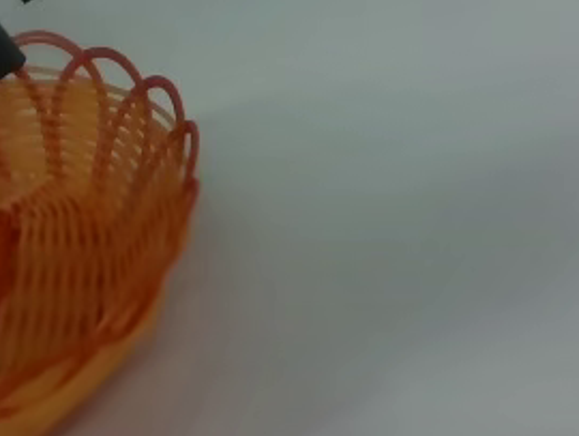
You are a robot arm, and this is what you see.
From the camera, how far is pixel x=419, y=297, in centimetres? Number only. 38.7
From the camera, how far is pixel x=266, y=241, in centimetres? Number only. 41.3
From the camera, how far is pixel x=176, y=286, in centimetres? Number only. 39.5
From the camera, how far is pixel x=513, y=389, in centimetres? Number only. 35.5
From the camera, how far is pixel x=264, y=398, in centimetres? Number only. 35.4
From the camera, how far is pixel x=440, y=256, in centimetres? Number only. 40.4
